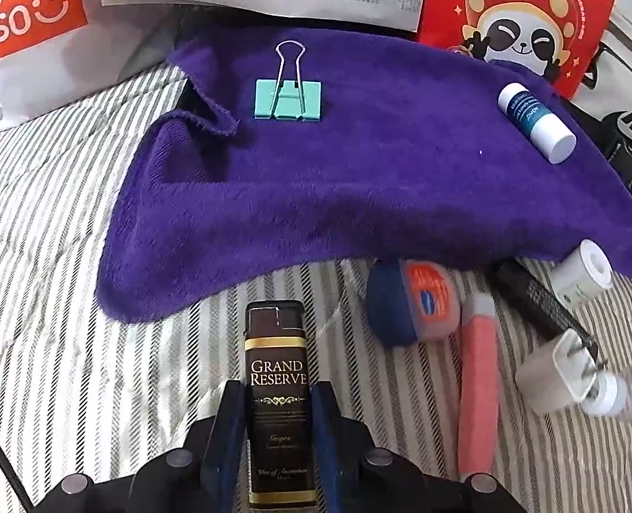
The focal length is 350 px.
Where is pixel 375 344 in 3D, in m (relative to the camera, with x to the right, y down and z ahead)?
(0.025, 0.035, 0.138)

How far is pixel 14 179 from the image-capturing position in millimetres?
177

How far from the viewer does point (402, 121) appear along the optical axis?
229 mm

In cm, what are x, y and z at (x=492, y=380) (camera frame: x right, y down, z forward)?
(7.1, 4.6, 11.8)

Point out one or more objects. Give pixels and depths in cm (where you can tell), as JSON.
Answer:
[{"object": "striped bedspread", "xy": [45, 307], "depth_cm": 12.8}, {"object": "pink tube", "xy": [480, 392], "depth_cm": 11.6}, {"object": "black stick", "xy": [536, 300], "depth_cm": 14.8}, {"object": "mint binder clip", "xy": [288, 100], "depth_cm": 20.8}, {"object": "purple towel", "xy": [368, 182]}, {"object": "blue-lidded jar", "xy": [412, 309], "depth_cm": 12.6}]

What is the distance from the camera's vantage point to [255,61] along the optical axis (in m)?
0.24

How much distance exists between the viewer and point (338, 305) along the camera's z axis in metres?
0.14

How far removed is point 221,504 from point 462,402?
0.10 metres

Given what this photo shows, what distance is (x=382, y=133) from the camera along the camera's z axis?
0.705 ft

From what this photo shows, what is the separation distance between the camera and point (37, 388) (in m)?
0.10

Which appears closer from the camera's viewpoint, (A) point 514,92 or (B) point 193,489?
(B) point 193,489

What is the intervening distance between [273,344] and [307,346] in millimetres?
17

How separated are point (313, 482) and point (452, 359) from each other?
7.8 cm

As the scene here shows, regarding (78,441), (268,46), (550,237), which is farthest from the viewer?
(268,46)

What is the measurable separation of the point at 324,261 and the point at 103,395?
0.11 metres

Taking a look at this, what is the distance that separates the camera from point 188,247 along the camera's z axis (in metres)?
0.13

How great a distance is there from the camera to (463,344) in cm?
13.6

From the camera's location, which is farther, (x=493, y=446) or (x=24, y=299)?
(x=24, y=299)
